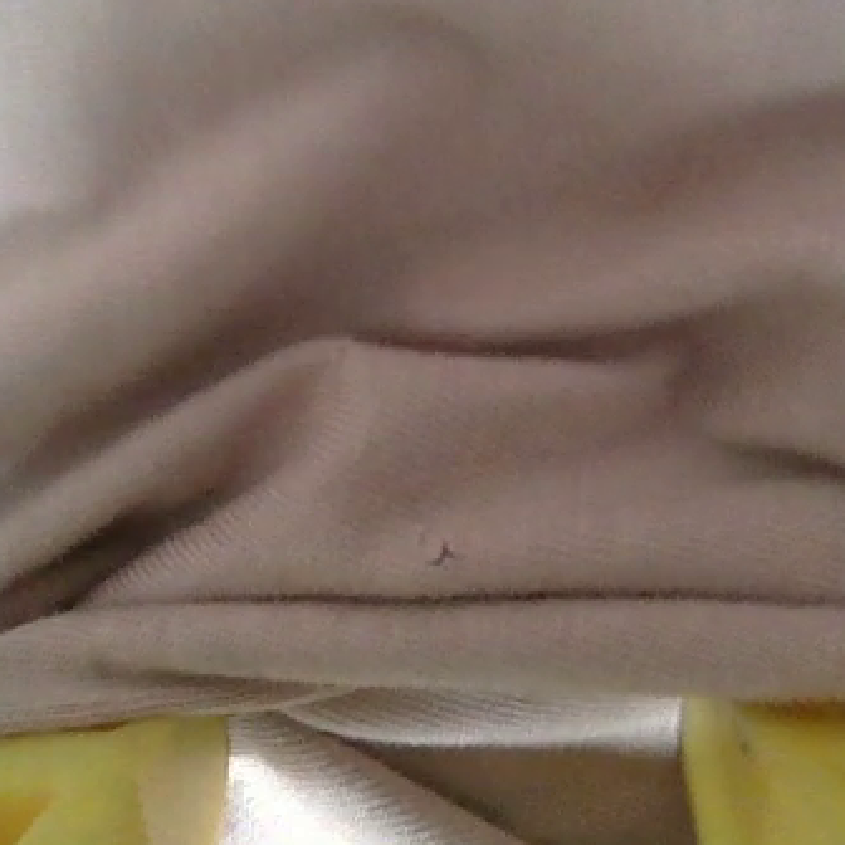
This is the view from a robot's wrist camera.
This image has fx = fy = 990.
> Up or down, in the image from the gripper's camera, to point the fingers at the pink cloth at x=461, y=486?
Up from the camera's view.
